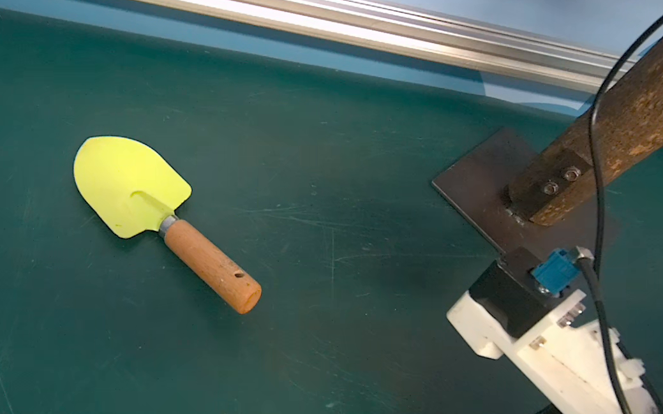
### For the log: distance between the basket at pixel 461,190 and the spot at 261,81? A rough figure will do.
I can't tell, because I don't see any basket.

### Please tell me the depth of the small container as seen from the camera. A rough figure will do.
I can't see the small container here.

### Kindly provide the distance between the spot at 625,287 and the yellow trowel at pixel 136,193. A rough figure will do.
~43 cm

